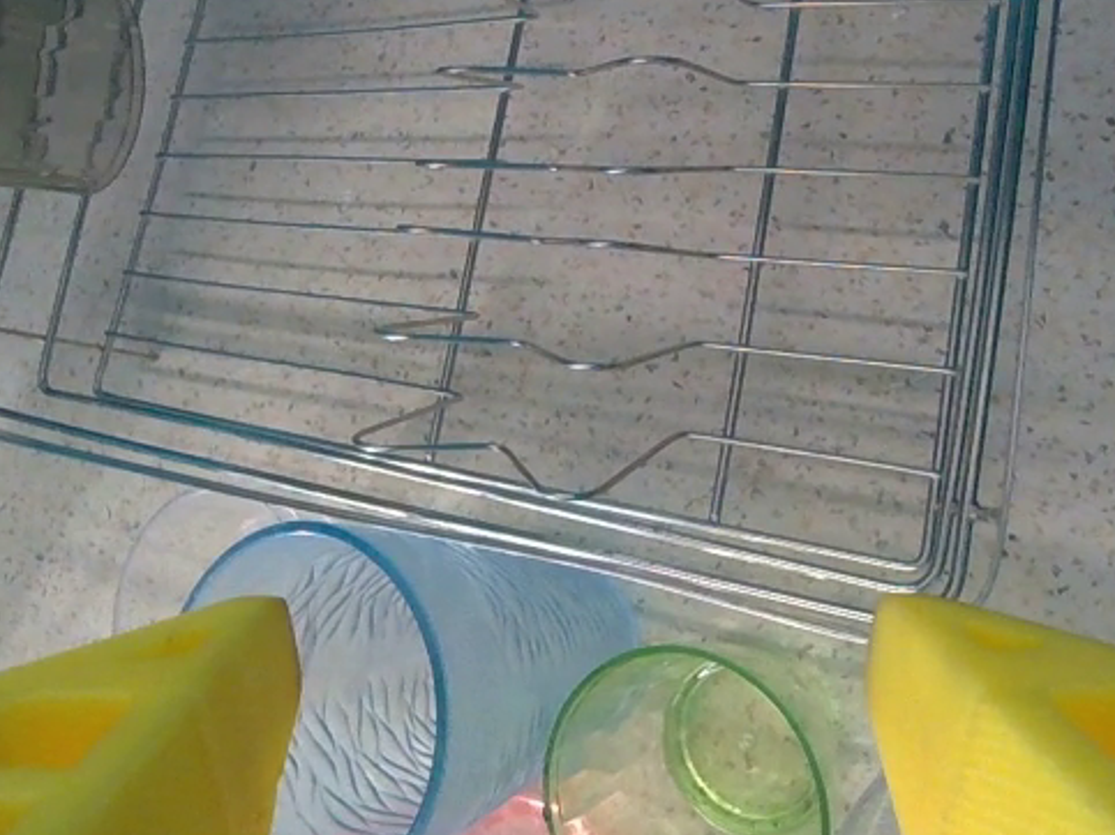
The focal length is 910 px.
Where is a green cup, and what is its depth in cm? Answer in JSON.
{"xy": [684, 746], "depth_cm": 29.5}
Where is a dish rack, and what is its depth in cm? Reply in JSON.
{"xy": [575, 222], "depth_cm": 35.8}
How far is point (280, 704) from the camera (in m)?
0.090
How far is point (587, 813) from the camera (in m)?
0.258
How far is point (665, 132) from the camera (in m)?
0.349
